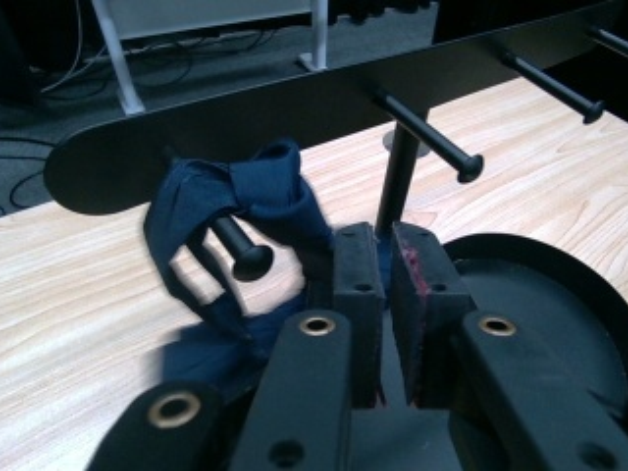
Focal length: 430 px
distance from camera to the surface at <22, 106>? -> 52.3 in.
What's the depth to the surface at <420, 379>? -> 3.2 in.
Does the surface at <413, 120> lie beyond 3 in of the camera? Write 1 for yes and 0 for no. -> 1
What depth would a depth sensor at the camera report for the surface at <471, 258>? -> 12.5 in.
Can you estimate how far the surface at <471, 258> is from the surface at <548, 411>? -> 11.1 in.
